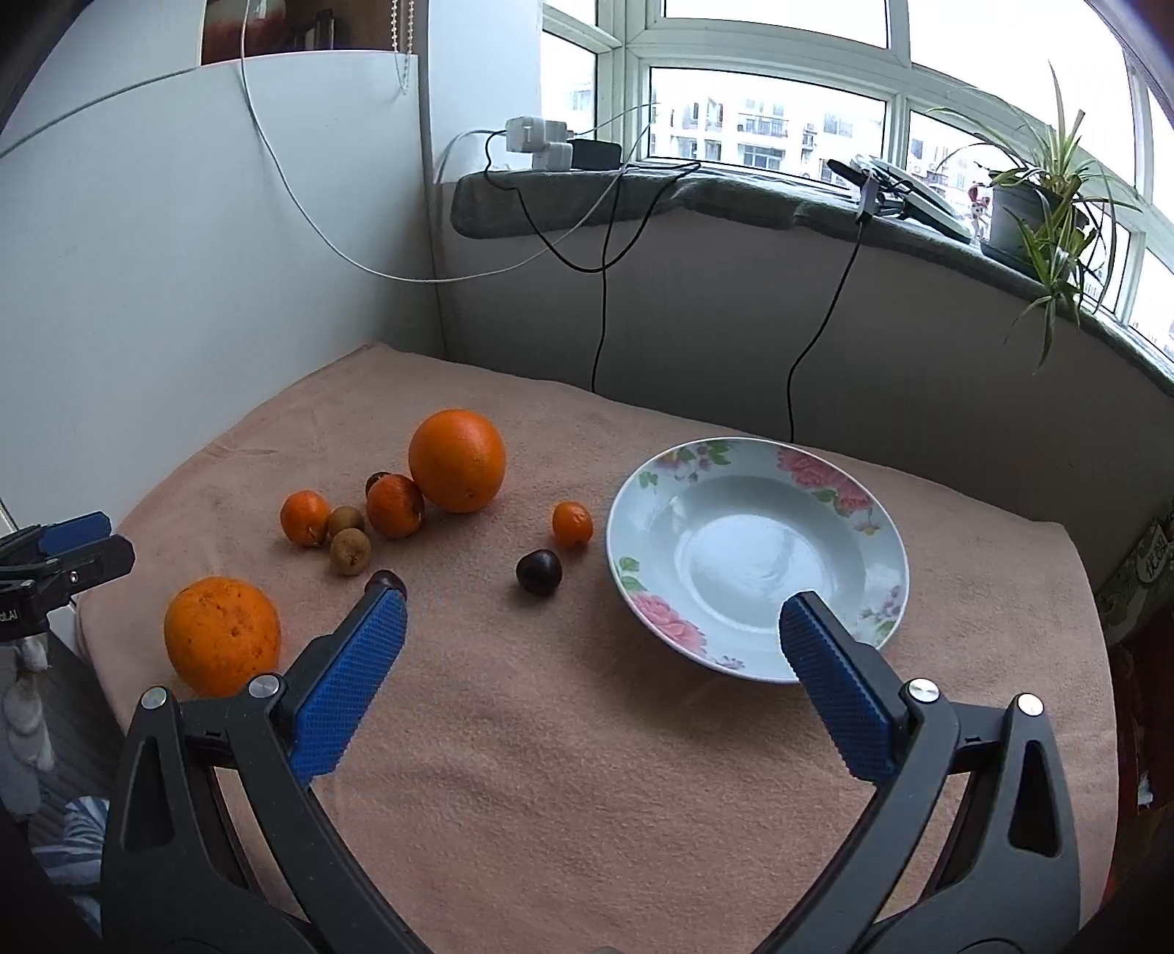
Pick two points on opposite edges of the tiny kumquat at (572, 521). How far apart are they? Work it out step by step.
True size ≈ 2.9 cm
Edges: (572, 500), (572, 549)
Size in pixels = 549 - 500 = 49 px
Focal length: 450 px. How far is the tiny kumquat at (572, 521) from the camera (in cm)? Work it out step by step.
Depth = focal length * true size / size in pixels = 450 * 2.9 / 49 = 26.6 cm
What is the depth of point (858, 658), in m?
0.072
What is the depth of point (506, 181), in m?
0.461
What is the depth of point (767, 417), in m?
0.490
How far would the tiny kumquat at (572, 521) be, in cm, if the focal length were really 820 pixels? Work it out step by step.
Depth = focal length * true size / size in pixels = 820 * 2.9 / 49 = 48.5 cm
